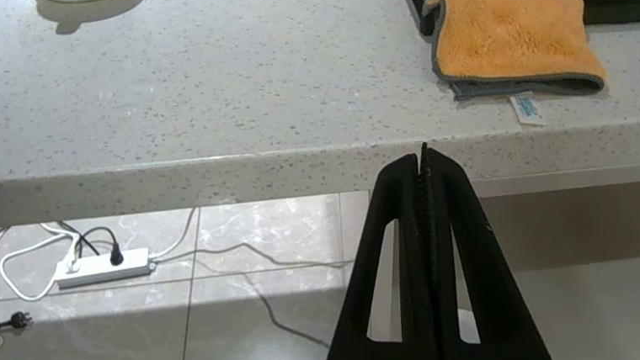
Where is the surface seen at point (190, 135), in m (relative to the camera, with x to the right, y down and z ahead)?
(-0.082, -0.027, 0.349)

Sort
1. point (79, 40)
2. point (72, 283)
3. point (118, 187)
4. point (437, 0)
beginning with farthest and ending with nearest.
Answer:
point (72, 283) > point (79, 40) > point (437, 0) > point (118, 187)

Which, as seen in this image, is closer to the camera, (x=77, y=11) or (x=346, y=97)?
(x=346, y=97)

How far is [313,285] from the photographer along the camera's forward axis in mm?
1318

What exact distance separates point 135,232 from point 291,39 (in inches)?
46.18

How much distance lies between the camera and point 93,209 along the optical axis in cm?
35.1

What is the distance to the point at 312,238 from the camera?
1.41 metres

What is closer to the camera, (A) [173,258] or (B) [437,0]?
(B) [437,0]

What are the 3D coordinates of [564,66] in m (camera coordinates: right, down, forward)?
(0.169, -0.078, 0.357)

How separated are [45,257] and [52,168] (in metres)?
1.24

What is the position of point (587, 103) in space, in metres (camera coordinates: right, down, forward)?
(0.180, -0.052, 0.346)

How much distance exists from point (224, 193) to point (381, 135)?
0.11 meters

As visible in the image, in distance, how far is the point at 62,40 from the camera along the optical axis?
0.44 m

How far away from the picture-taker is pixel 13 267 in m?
1.42

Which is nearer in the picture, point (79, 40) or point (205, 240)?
point (79, 40)

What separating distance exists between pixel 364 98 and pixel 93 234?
51.64 inches

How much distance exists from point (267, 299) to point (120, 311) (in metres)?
0.34

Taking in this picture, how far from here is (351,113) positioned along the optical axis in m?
0.35

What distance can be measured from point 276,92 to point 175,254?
1117 millimetres

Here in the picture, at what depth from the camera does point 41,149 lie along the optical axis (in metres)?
0.35

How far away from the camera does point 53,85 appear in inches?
15.76

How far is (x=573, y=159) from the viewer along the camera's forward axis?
350 millimetres

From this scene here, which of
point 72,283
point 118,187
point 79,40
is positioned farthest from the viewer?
point 72,283
